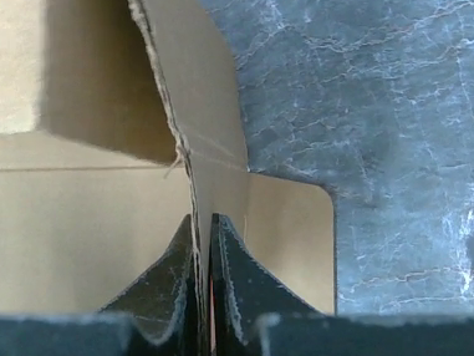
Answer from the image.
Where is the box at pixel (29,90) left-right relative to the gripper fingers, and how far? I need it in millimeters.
Maybe 31mm to the left.

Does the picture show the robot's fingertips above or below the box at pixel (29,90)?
In the picture, the robot's fingertips are below the box at pixel (29,90).

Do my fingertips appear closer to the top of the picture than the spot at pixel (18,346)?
Yes.

